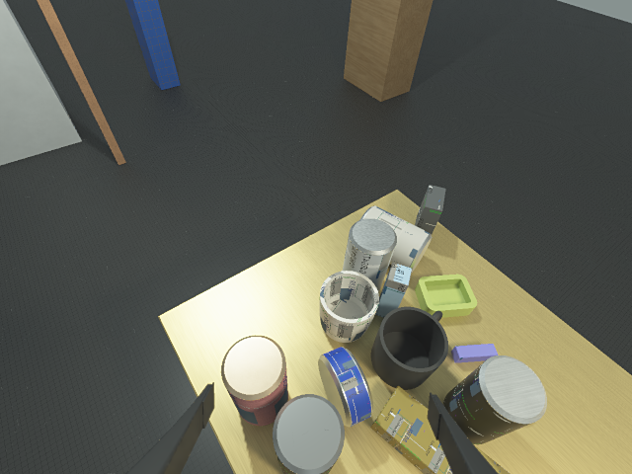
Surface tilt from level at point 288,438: 0°
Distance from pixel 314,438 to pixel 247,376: 3.4 in
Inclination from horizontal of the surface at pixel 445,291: 0°
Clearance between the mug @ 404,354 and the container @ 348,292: 0.5 in
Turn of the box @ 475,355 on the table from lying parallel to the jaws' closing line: 8°
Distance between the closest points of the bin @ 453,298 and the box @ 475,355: 2.1 in
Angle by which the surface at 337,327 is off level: 88°
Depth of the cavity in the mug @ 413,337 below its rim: 2.6 in
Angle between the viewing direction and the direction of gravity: 40°
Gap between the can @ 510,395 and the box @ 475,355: 1.3 in
